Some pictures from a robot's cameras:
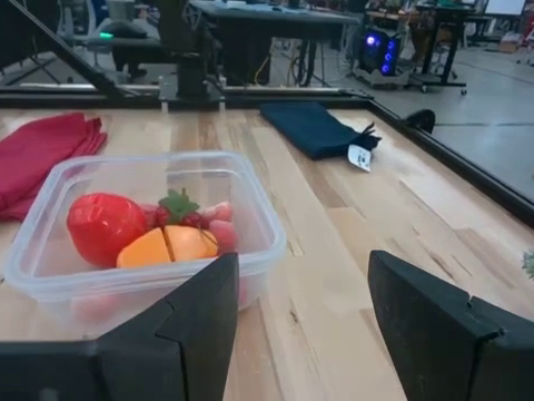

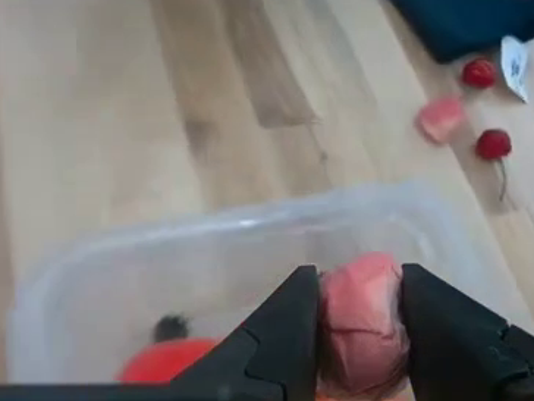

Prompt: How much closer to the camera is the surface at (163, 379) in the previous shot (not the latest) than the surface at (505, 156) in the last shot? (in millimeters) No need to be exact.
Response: 268 millimetres

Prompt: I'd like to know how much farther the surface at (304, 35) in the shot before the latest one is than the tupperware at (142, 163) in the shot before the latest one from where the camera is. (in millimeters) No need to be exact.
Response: 802 millimetres

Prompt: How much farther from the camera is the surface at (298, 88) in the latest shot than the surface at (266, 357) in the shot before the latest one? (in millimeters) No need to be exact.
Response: 66 millimetres

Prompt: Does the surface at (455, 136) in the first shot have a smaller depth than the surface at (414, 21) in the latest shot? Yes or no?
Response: no

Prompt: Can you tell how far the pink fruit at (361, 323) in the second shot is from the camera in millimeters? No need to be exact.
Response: 89 millimetres

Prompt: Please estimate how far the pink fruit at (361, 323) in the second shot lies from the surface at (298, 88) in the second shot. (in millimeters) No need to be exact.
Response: 240 millimetres

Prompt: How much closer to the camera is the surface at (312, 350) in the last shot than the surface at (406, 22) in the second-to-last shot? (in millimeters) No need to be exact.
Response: 3771 millimetres

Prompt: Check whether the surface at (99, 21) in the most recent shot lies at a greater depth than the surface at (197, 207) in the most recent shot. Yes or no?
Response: yes

